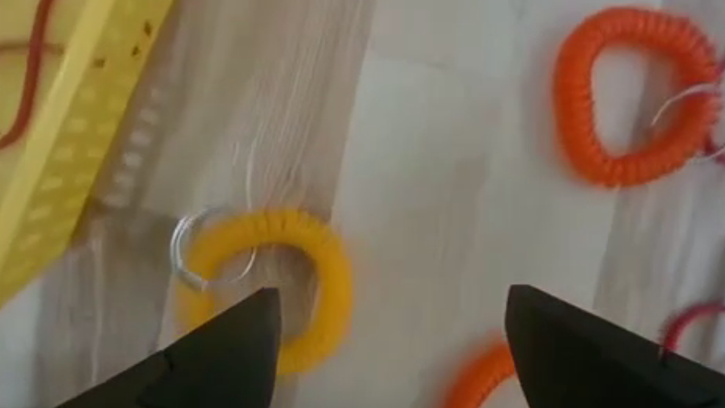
The yellow coil seen at (291, 229) won't move. To reach it, does the orange coil seen at (661, 33) go up or down in the image?
=> down
Determine whether the orange coil seen at (661, 33) must be displaced right or left in the image frame to align with the gripper.
=> left
which way does the yellow coil seen at (291, 229) need to move to get to the orange coil seen at (661, 33)? left or right?
=> right
